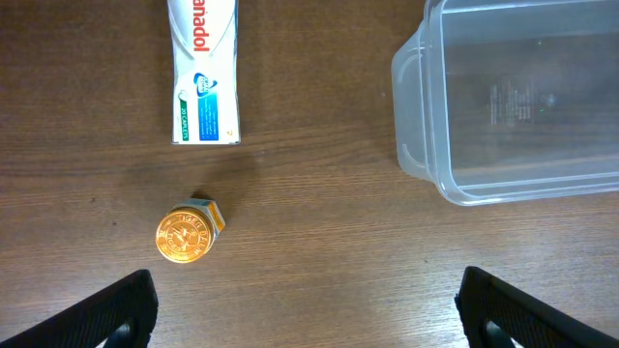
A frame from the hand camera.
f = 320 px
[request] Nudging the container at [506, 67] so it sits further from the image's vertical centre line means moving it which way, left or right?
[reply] right
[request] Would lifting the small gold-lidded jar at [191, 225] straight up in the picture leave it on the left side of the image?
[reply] yes
